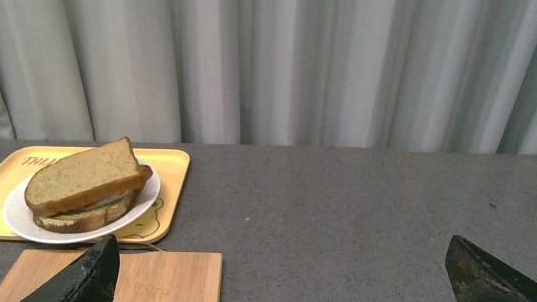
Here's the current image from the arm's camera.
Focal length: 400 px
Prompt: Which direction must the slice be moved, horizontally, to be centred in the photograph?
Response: Right

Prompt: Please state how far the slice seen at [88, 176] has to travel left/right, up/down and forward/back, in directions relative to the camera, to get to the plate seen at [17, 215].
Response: Left 9.7 centimetres, down 5.1 centimetres, forward 1.0 centimetres

